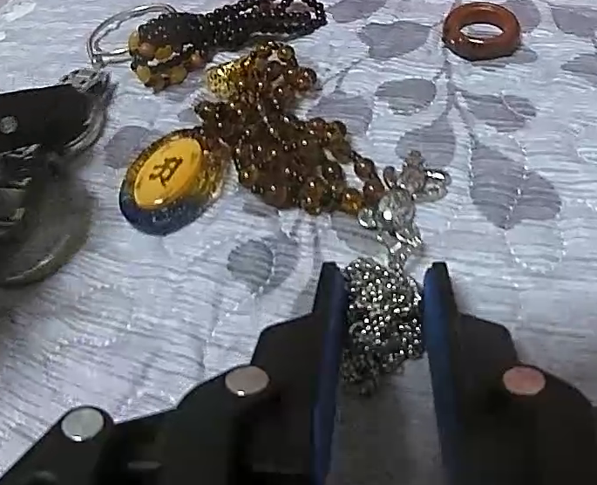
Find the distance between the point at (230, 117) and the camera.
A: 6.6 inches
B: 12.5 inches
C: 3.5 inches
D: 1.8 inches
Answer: A: 6.6 inches
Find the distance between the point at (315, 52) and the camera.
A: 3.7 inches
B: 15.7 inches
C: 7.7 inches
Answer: C: 7.7 inches
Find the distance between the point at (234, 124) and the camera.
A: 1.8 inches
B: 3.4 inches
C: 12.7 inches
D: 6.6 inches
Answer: D: 6.6 inches
